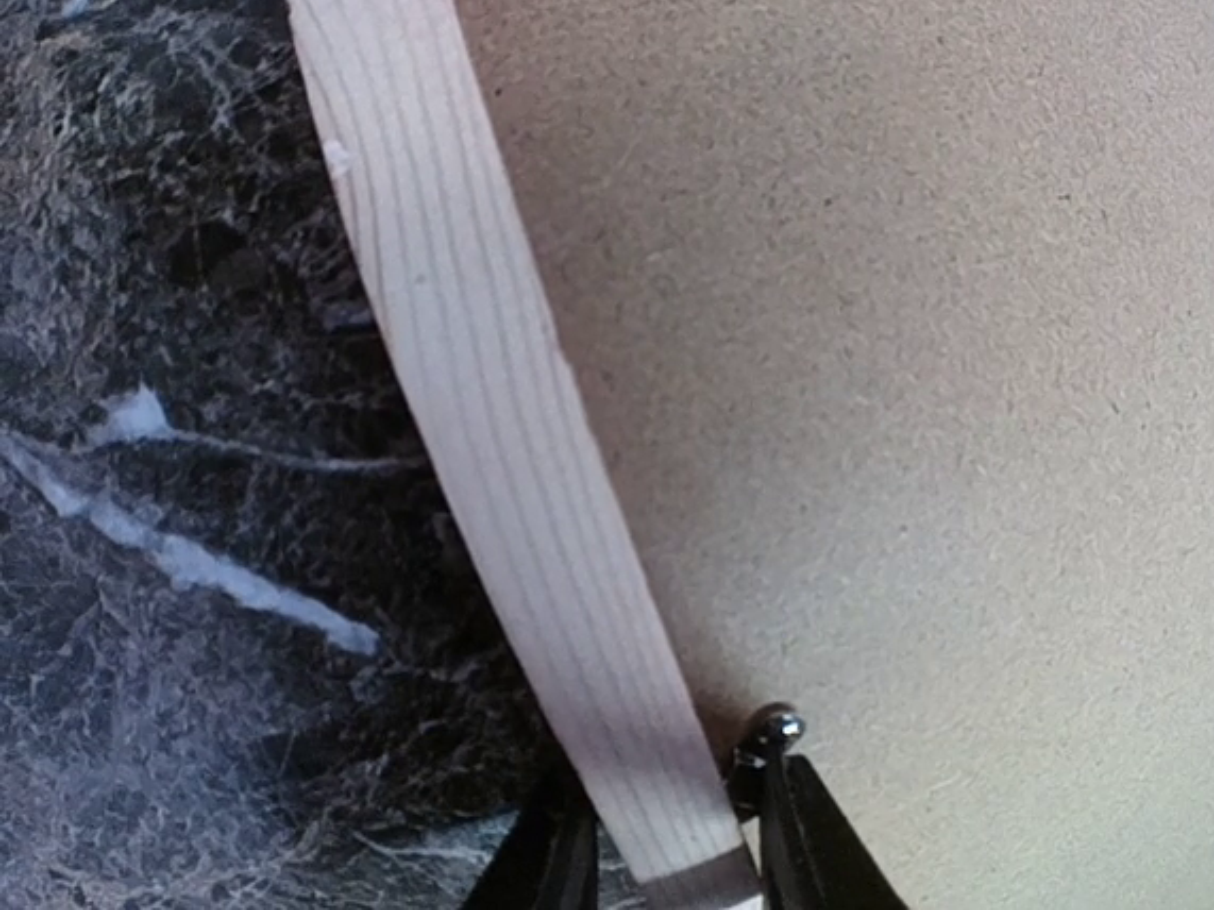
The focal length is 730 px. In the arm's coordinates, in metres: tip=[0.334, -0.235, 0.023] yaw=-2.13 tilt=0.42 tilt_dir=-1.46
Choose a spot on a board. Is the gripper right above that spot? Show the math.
Board: at (957, 358)
Going straight down, the gripper lands at: (679, 789)
Offset right in the picture ≈ 0.042 m
Offset up in the picture ≈ 0.058 m
Picture right, in the arm's axes = (cos(yaw), sin(yaw)) = (cos(-2.13), sin(-2.13)) = (-0.531, -0.848)
Picture up, in the arm's axes = (-sin(yaw), cos(yaw)) = (0.848, -0.531)
Move = offset right · picture right + offset up · picture up = 0.042 · (-0.531, -0.848) + 0.058 · (0.848, -0.531) = (0.027, -0.066) m
New position = tip + move = (0.334, -0.235) + (0.027, -0.066) = (0.361, -0.301) m
Length of the move = √(0.027² + (-0.066)²) = 0.071 m
Lined up (within 0.02 m)? 0.071 ≥ 0.02, so no
